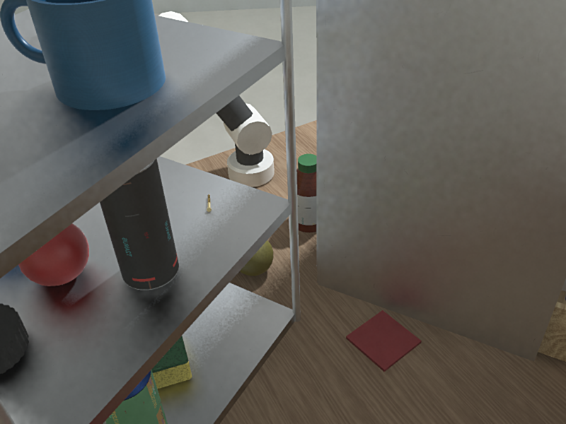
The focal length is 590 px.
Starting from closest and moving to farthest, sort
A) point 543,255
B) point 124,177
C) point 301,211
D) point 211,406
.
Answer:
point 124,177, point 543,255, point 211,406, point 301,211

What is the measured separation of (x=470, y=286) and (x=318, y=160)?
22.5 centimetres

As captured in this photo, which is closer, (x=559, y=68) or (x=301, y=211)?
(x=559, y=68)

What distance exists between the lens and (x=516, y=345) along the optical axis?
0.687m

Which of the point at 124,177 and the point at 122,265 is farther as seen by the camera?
the point at 122,265

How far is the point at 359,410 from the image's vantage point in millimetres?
648

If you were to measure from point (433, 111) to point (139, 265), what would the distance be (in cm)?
30.9

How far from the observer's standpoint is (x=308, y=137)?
3.560ft

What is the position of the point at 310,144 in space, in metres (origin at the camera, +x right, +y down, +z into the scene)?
(0.051, -0.123, 1.066)

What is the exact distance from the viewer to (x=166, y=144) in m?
0.414

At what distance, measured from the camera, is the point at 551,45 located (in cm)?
47.7

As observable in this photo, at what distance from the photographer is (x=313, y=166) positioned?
819 mm

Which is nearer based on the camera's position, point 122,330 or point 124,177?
point 124,177

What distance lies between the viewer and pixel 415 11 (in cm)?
51.4

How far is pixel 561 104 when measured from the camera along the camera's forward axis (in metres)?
0.501

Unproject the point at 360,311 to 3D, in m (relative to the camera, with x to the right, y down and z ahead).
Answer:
(0.100, 0.128, 0.758)

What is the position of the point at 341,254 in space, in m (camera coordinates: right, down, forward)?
(0.074, 0.054, 0.741)

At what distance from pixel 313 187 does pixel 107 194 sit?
479 mm

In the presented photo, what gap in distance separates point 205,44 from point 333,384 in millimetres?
400

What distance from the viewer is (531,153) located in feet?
1.771

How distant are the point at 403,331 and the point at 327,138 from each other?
0.262 meters

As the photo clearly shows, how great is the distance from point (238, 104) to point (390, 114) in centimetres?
35.2

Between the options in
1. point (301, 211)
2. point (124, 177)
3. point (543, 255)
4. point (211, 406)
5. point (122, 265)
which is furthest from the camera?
point (301, 211)
